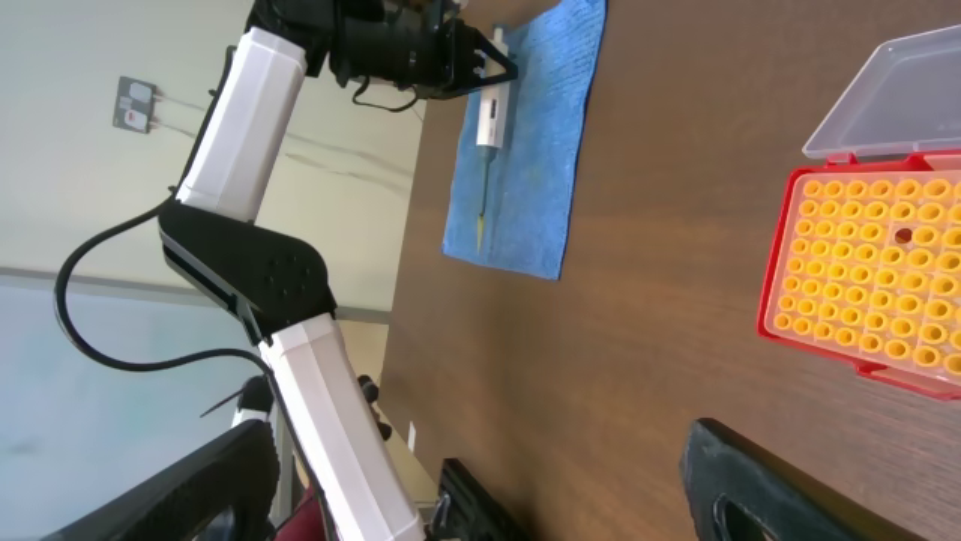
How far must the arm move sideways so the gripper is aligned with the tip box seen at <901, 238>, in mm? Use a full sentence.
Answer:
The left/right gap between the gripper fingers and the tip box seen at <901, 238> measures 169 mm right.
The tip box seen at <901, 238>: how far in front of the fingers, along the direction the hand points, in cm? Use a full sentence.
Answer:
Moving straight along its axis, the tool tip reaches the level of the tip box seen at <901, 238> after 11.1 cm.
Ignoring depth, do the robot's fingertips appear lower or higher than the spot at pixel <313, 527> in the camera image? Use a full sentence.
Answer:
In the camera image, the robot's fingertips appear higher than the spot at pixel <313, 527>.
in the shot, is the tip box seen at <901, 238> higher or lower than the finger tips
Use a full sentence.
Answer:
In the shot, the tip box seen at <901, 238> appears higher than the finger tips.
